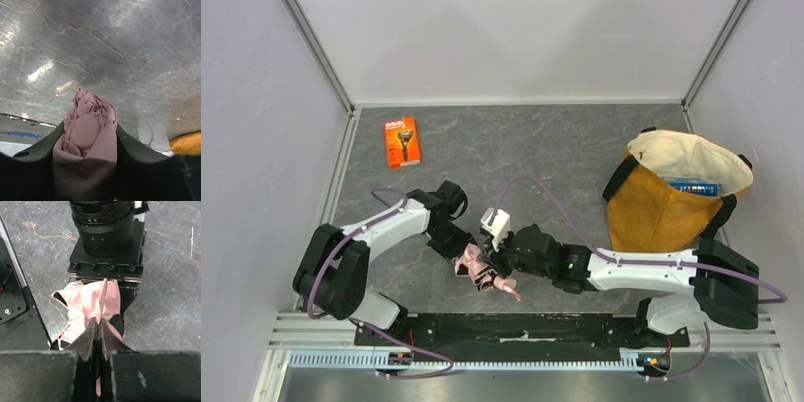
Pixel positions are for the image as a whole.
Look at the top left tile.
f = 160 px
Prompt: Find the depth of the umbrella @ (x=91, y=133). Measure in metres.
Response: 0.098 metres

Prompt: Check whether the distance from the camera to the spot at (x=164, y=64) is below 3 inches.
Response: Nope

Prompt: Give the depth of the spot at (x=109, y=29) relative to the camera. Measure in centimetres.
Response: 10.3 centimetres

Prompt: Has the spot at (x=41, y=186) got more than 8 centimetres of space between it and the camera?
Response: Nope

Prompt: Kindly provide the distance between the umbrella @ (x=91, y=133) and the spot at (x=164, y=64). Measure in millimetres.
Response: 93 millimetres

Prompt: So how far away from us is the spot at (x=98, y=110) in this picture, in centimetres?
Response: 11.2 centimetres

